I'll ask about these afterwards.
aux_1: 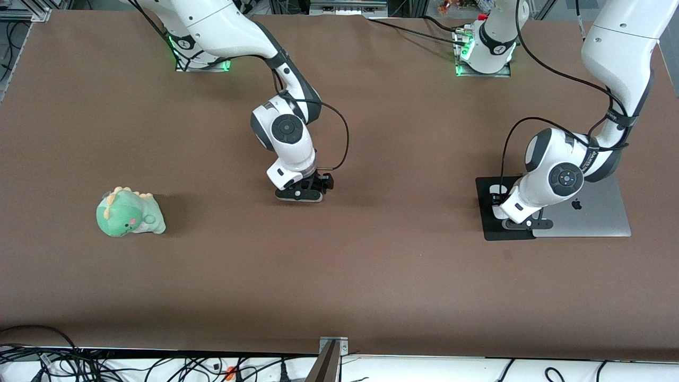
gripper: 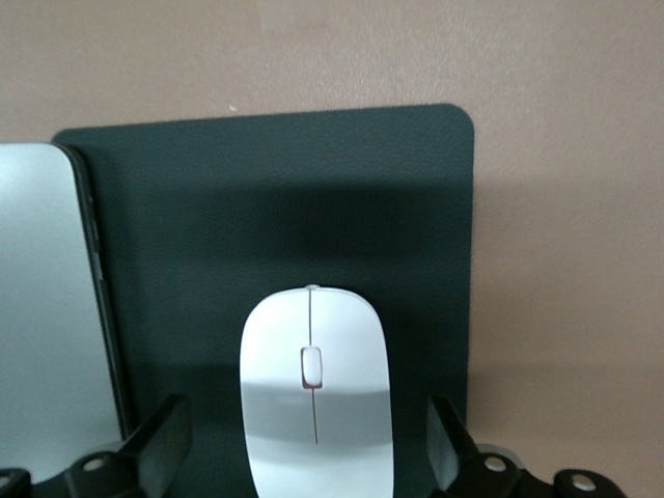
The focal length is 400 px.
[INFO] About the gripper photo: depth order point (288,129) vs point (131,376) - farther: Point (131,376).
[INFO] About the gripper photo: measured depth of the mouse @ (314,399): 160 mm.
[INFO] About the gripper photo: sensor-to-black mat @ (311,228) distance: 154 mm.
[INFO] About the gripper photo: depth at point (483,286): 157 mm.
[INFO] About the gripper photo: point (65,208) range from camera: 149 mm.
